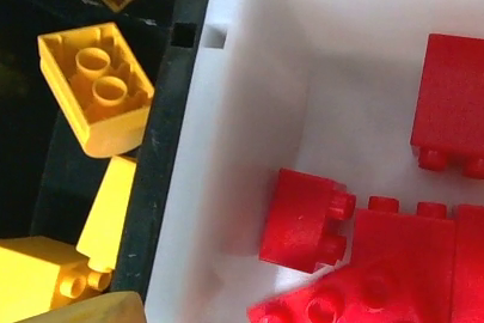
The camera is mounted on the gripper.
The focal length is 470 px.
Input: Which way, left or right, should the white container at 325,8 be dragged across the image to reach the red lego at 471,85?
(A) right
(B) left
Output: (A)
Input: Looking from the white container at 325,8 in the image, is the red lego at 471,85 up or down?
(A) up
(B) down
Output: (B)
Input: Moving the gripper 10 cm ahead, are its fingertips carried past the red lego at 471,85?
(A) No
(B) Yes
Output: (B)
